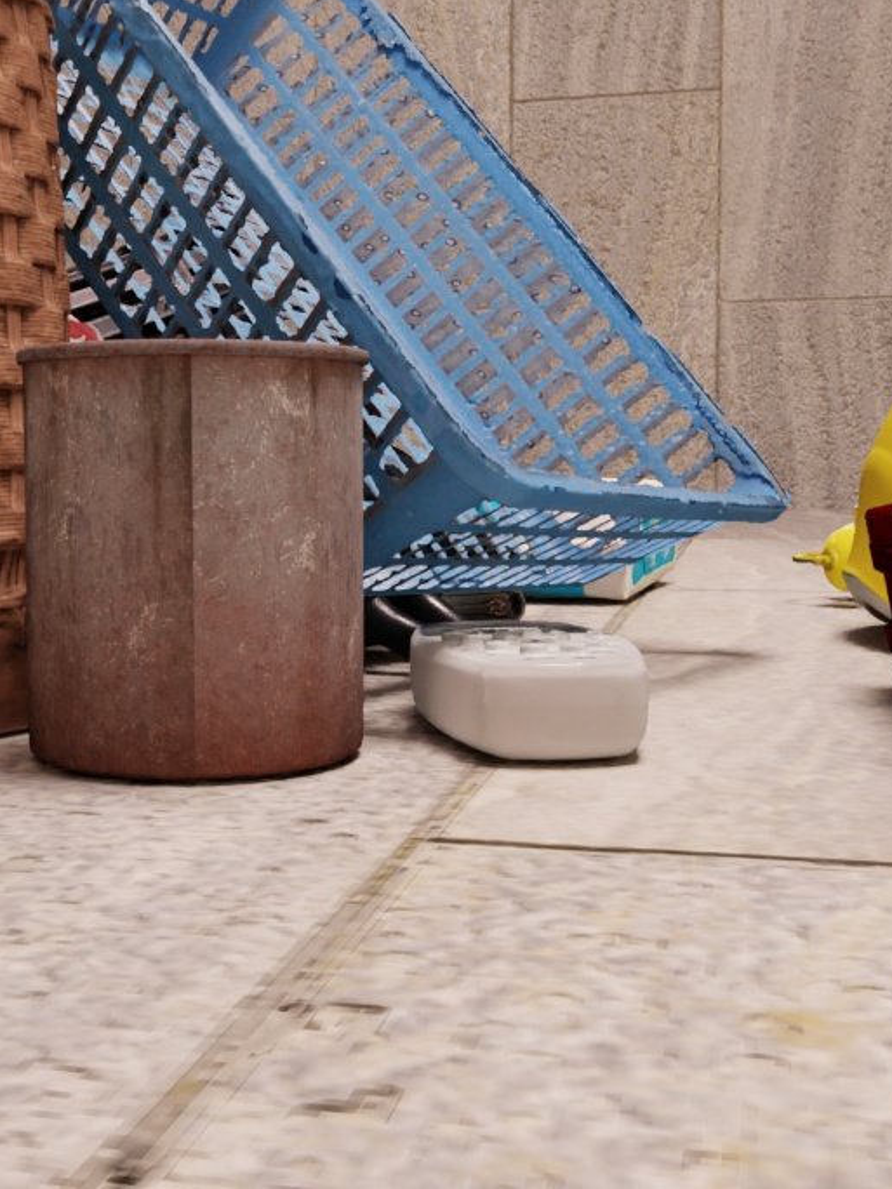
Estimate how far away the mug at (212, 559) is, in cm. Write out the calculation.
Endpoints: (190, 338), (190, 781)
Physical size ≈ 11.9 cm
Apparent size = 781 - 338 = 443 px
Focal length ≈ 1600 px
Distance from the camera = focal length * physical size / apparent size = 1600 * 11.9 / 443 = 43.0 cm
